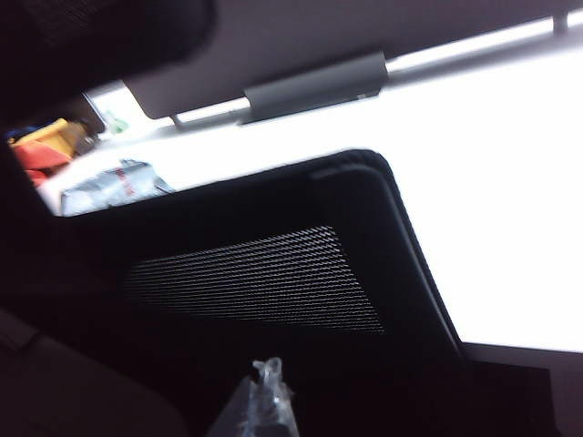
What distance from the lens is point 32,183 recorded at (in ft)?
0.724

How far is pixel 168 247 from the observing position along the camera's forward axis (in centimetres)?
24.1

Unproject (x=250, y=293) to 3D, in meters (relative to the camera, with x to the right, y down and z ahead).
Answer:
(-0.032, 0.053, 0.286)

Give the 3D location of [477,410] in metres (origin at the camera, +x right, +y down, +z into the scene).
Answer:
(0.164, 0.175, 0.378)

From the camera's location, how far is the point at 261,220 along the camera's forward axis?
218 mm

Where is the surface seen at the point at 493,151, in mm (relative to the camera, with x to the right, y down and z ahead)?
(259, -87, 549)

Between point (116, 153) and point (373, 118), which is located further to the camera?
point (116, 153)

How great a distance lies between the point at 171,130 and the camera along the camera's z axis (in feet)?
4.112

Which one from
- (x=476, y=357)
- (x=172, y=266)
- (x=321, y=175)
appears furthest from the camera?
(x=476, y=357)

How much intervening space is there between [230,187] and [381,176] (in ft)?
0.245

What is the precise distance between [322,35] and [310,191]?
84.0 cm

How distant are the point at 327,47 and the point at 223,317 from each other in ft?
2.608

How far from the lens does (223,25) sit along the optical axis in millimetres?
1014

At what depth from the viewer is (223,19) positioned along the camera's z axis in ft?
3.293

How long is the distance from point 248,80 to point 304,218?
965mm

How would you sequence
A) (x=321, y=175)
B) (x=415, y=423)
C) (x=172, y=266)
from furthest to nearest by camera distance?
1. (x=415, y=423)
2. (x=172, y=266)
3. (x=321, y=175)

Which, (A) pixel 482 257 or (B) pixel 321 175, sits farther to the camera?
(A) pixel 482 257

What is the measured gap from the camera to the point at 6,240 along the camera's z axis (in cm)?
25.1

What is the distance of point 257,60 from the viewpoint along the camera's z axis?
1.047 m

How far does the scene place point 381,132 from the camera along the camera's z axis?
0.718m

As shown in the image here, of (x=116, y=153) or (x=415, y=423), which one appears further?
(x=116, y=153)

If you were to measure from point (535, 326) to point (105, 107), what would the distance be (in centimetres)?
156.9

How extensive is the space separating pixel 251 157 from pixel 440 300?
0.629 metres
